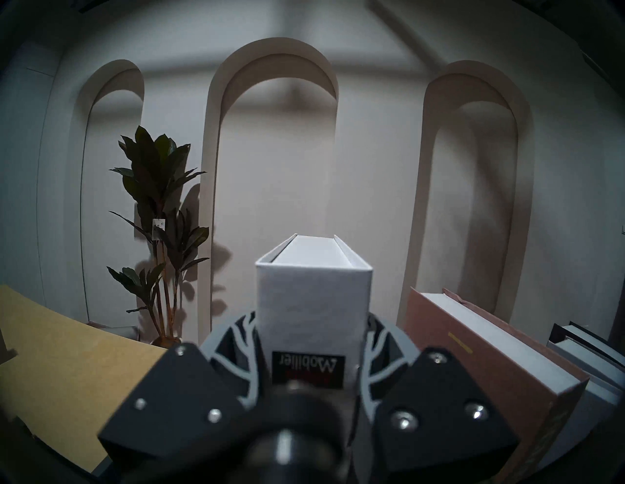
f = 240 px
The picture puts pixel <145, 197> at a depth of 1.25 metres.
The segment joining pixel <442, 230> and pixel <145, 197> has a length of 1.85 metres.
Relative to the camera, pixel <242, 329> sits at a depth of 0.09 metres.
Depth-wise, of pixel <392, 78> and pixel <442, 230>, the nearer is pixel <392, 78>.
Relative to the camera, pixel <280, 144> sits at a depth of 1.54 metres.
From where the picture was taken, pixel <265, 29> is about 1.27 metres away.
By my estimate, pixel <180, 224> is 1.42 metres from the camera.
